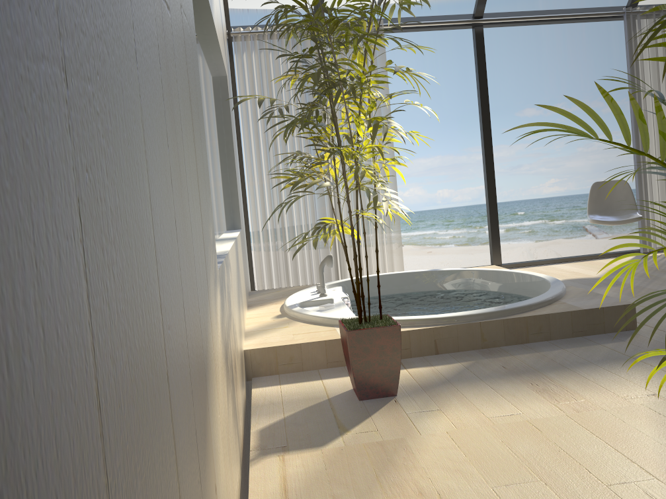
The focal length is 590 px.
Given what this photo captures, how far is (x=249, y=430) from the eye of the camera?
2.37 m

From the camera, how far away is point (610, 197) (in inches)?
186

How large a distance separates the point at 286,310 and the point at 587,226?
13.4 meters

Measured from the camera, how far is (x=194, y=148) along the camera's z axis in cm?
118

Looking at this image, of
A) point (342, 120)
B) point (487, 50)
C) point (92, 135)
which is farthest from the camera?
point (487, 50)

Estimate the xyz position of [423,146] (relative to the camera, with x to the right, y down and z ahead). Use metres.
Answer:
(2.36, -2.68, 15.10)

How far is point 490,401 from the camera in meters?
2.05

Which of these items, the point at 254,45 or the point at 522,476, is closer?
the point at 522,476

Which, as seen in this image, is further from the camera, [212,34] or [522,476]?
[212,34]

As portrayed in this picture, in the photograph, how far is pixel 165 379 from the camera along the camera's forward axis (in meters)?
0.65

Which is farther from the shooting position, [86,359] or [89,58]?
[89,58]

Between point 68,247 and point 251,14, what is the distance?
15.2m

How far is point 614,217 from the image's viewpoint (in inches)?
183

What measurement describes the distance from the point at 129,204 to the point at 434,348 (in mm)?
2264

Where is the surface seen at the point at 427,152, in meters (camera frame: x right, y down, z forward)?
(2.46, -2.53, 15.11)

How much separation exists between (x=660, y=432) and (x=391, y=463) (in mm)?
772

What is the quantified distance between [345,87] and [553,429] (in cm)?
135

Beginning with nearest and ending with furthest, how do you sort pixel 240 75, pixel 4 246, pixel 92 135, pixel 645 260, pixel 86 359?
pixel 4 246 → pixel 86 359 → pixel 92 135 → pixel 645 260 → pixel 240 75

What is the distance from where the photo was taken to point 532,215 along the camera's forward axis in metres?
15.0

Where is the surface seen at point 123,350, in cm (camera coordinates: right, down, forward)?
(-17, 8, 47)

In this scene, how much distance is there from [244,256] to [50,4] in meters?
3.45

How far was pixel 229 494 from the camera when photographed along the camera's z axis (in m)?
1.30

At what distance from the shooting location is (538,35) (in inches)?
573
